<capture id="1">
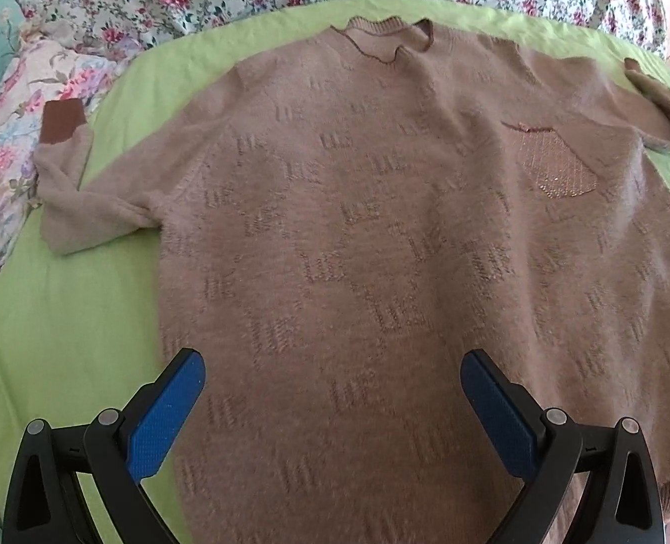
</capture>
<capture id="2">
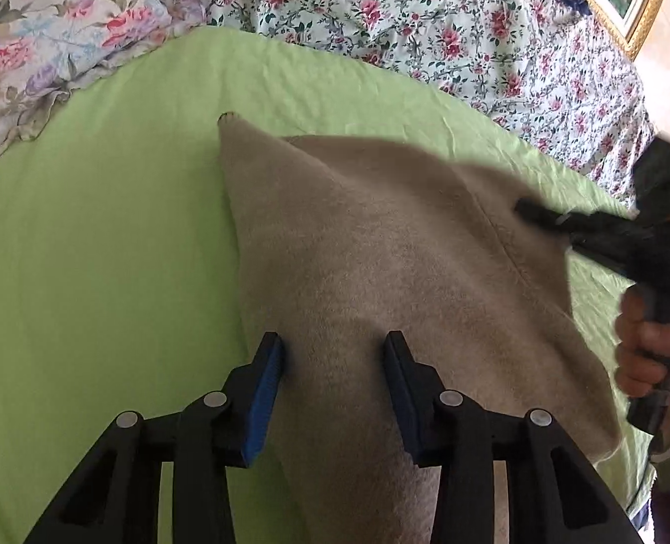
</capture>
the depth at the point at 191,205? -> 20cm
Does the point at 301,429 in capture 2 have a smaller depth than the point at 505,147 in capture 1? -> yes
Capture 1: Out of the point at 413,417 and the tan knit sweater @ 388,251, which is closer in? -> the point at 413,417
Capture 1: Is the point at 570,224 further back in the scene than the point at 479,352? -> yes
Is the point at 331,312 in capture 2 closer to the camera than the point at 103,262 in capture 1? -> yes
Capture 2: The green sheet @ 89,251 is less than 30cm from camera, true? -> yes
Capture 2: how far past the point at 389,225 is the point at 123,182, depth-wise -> 3cm
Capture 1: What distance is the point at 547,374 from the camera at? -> 13cm
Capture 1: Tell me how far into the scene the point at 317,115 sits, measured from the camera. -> 22cm
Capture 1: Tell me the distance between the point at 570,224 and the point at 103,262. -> 36cm
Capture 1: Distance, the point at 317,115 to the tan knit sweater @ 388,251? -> 13cm
